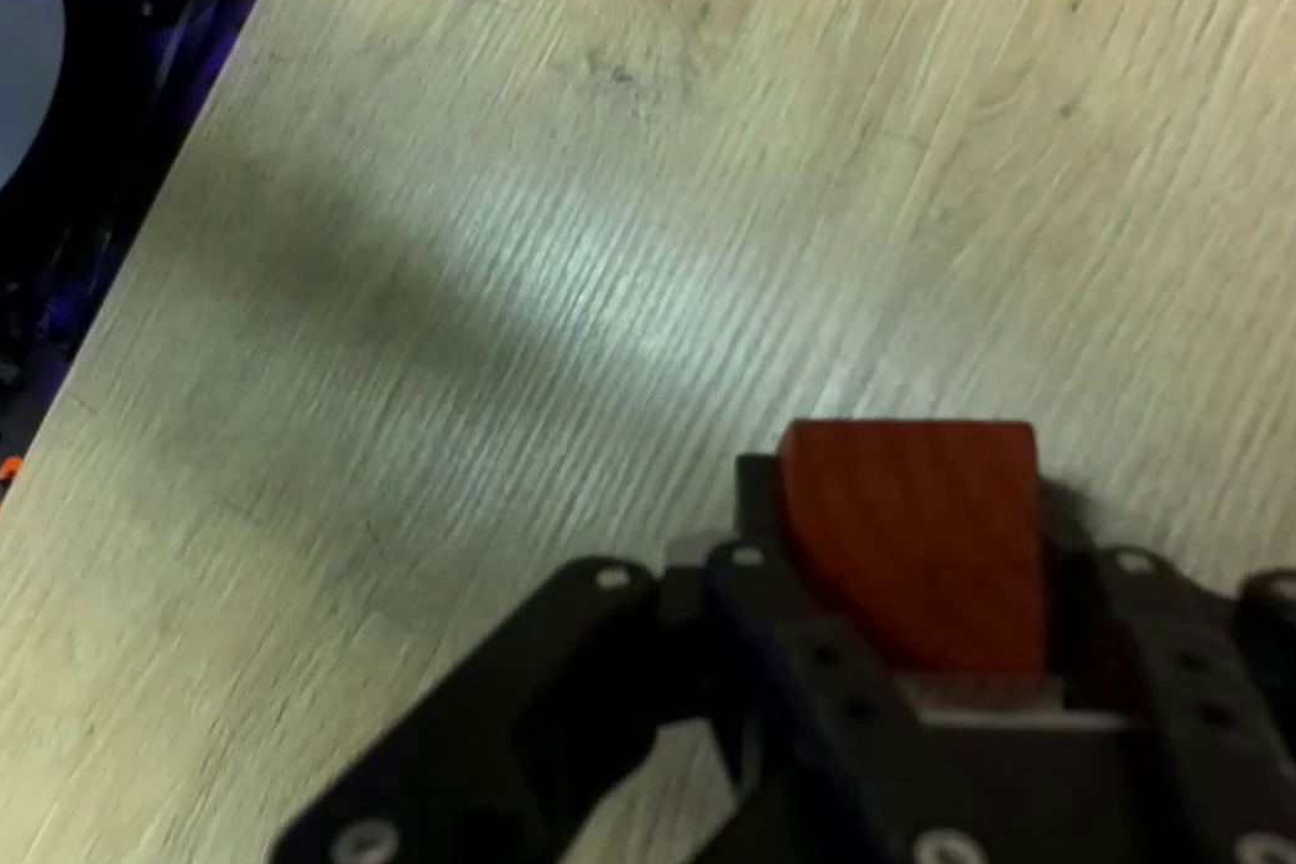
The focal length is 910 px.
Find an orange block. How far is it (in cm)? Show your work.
Location: (919, 535)
Edge pixels: (911, 671), (913, 420)
Size in pixels = √((913 - 911)² + (671 - 420)²) = 251 px
Real size ≈ 4.0 cm
Depth = focal length × real size / size in pixels = 910 × 4.0 / 251 = 14.5 cm
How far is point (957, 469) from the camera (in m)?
0.147
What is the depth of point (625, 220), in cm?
22.0
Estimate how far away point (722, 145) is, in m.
0.215
